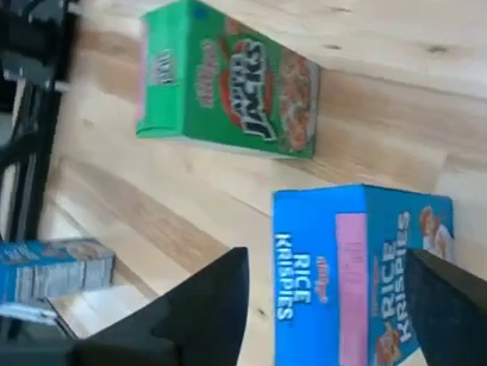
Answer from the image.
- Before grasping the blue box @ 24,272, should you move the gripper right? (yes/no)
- no
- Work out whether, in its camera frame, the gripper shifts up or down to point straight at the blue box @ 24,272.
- Down, toward the blue box @ 24,272.
